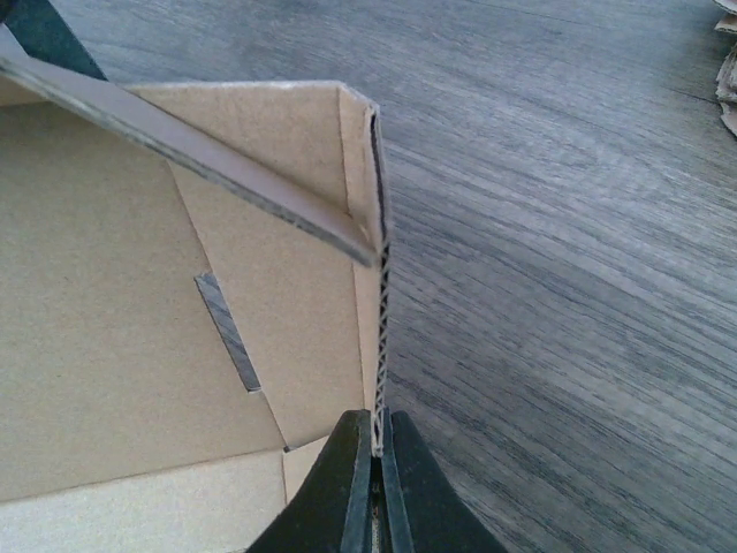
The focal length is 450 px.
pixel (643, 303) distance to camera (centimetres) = 17.3
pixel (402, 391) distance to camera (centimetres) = 16.6
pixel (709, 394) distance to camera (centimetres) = 15.3
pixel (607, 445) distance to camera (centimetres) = 14.9
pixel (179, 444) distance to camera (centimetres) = 15.0
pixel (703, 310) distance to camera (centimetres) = 16.9
